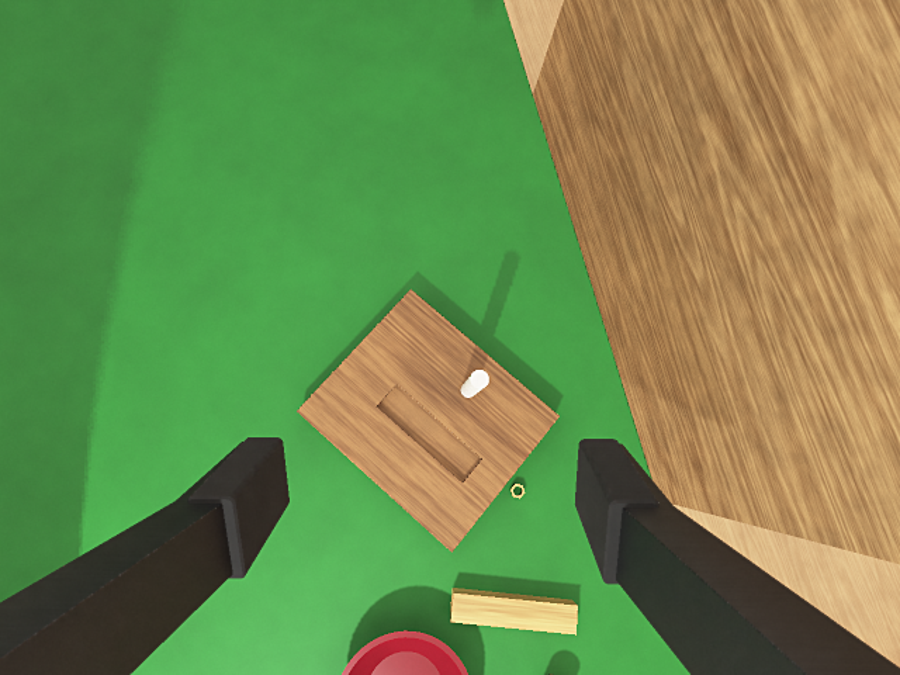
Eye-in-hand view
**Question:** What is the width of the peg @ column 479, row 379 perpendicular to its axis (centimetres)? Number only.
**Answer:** 1.1

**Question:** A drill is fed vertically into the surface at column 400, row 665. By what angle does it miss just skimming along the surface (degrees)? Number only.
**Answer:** 90

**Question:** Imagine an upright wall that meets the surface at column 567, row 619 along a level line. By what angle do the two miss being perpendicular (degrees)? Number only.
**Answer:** 0

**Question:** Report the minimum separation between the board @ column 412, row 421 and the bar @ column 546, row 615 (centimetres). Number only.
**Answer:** 2.7

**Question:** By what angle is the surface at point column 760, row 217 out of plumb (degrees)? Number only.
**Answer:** 0

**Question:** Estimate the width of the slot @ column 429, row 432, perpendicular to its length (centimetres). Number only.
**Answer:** 2.3

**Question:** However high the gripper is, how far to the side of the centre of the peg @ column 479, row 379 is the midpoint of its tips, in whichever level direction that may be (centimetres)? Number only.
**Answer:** 5.5

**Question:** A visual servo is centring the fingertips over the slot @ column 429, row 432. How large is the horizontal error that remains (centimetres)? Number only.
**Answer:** 1.3

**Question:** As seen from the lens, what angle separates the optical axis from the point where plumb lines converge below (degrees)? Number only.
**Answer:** 12

